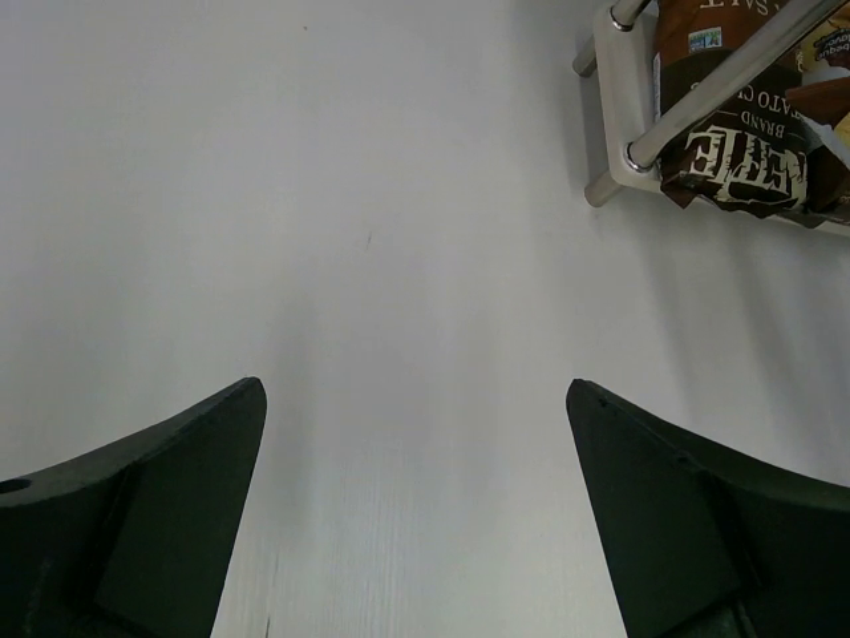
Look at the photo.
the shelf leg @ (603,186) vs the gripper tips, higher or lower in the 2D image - higher
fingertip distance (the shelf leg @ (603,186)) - 39.6 cm
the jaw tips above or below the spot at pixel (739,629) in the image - above
